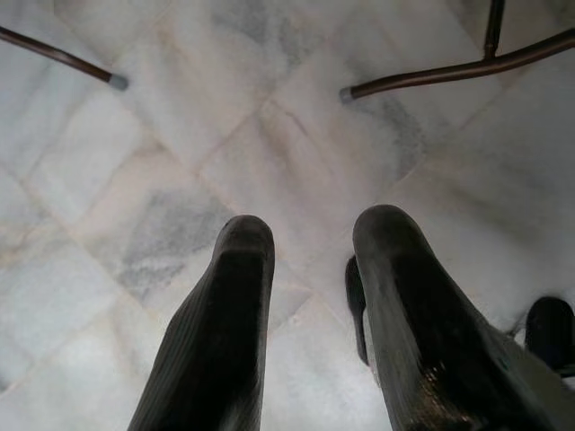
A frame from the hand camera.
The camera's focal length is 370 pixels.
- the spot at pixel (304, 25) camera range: 67.3 cm
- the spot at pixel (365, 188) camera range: 65.1 cm
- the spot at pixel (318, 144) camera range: 66.2 cm
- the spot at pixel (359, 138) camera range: 65.6 cm
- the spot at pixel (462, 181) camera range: 63.8 cm
